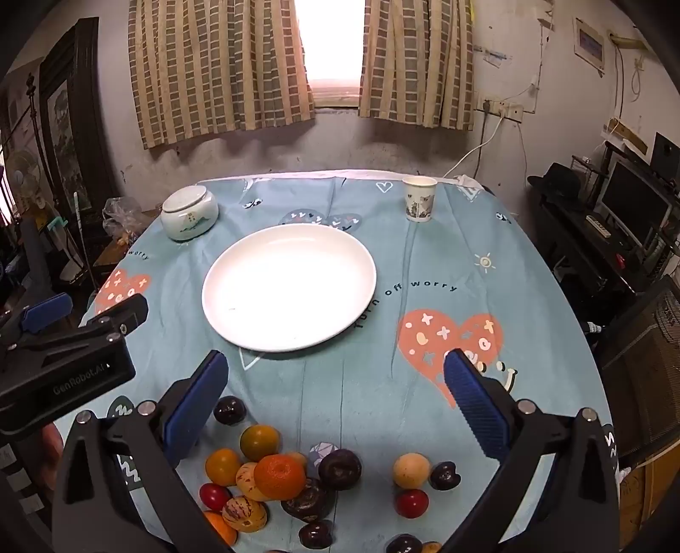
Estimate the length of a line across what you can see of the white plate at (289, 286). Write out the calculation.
True size ≈ 25.1 cm
Edges: (202, 307), (375, 267)
Apparent size = √((375 - 202)² + (307 - 267)²) = 178 px
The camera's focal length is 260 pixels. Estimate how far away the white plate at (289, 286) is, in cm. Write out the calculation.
Distance from the camera = focal length · true size / apparent size = 260 · 25.1 / 178 = 36.7 cm
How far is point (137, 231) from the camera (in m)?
0.94
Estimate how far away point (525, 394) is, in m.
0.24
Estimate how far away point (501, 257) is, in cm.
41.0
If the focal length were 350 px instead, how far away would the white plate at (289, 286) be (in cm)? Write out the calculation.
Distance from the camera = focal length · true size / apparent size = 350 · 25.1 / 178 = 49.4 cm
